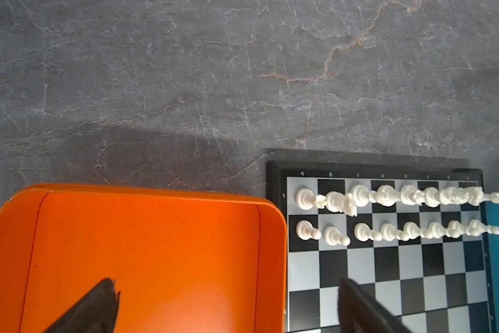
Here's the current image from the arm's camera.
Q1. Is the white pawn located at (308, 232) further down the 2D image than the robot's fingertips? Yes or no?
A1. No.

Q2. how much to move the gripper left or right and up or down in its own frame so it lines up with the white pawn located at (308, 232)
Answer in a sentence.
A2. Go 7.2 cm right and 7.1 cm down.

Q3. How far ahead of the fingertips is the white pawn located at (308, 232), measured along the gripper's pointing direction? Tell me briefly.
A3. Around 10.1 cm to go.

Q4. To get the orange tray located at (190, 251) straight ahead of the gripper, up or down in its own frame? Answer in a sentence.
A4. The gripper should go down.

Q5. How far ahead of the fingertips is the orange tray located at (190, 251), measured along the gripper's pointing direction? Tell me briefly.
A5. Around 9.5 cm to go.

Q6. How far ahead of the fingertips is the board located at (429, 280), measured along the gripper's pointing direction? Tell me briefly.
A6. Around 11.3 cm to go.

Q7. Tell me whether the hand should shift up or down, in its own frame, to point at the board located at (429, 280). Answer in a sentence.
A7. Move the gripper down.

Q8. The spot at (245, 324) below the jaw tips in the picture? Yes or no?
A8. Yes.

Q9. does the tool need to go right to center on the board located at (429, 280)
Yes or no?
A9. Yes

